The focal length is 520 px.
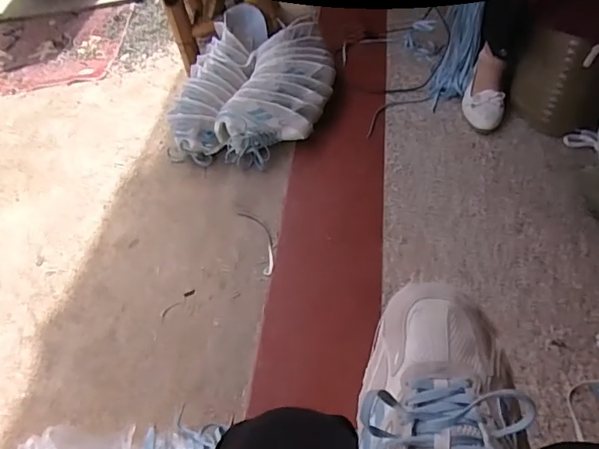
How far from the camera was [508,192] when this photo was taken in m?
1.11

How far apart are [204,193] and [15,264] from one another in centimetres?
45.8

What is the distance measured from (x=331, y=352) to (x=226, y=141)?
22.77 inches

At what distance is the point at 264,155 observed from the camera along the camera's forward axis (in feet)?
4.10

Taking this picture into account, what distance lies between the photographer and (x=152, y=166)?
134.6 centimetres

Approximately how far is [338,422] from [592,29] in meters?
0.97

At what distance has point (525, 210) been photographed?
3.543 ft

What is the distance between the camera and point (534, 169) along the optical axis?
1146 mm

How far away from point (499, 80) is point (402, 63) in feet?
0.92

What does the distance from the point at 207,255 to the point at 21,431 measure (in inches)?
18.35

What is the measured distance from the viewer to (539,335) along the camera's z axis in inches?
35.65

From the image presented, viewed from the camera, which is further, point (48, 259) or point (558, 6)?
point (48, 259)

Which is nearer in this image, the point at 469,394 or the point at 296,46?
the point at 469,394

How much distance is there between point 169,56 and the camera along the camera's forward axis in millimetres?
1717

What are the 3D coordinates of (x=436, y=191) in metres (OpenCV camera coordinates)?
(0.296, -0.071, 1.130)

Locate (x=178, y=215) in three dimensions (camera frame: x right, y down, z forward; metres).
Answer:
(-0.280, -0.021, 1.211)

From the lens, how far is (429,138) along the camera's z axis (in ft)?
4.03

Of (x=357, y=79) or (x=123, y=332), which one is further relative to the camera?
(x=357, y=79)

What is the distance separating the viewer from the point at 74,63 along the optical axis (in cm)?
176.4

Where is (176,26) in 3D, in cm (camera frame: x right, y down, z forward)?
(-33.3, -53.7, 142.5)

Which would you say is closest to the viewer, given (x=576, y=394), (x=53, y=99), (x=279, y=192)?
(x=576, y=394)

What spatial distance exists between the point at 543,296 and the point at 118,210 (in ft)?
3.13

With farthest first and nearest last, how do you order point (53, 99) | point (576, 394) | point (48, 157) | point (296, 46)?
point (53, 99) > point (48, 157) > point (296, 46) > point (576, 394)
